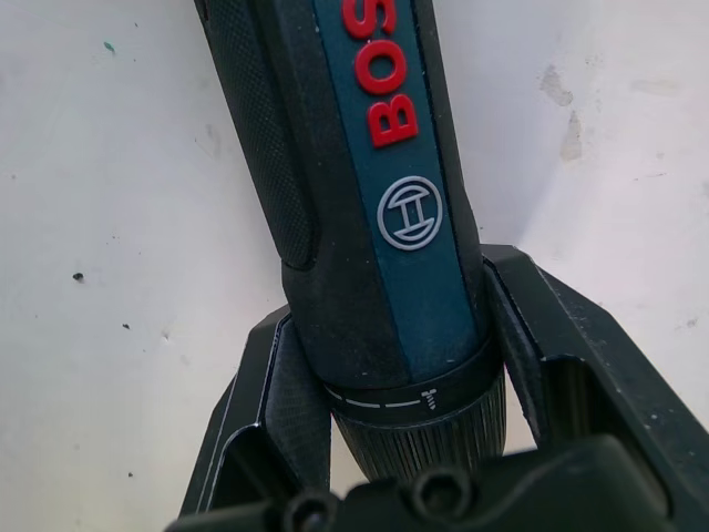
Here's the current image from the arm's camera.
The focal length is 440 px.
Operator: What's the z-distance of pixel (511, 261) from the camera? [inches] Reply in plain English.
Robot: Measured from the camera, pixel (511, 261) is 3.2 inches away.
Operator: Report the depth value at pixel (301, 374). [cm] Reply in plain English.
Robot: The distance between the lens and pixel (301, 374) is 8.1 centimetres.
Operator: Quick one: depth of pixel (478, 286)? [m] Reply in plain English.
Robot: The camera is separated from pixel (478, 286) by 0.076 metres.
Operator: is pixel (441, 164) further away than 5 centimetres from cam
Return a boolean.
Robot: true
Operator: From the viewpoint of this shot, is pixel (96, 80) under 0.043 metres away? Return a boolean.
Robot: false
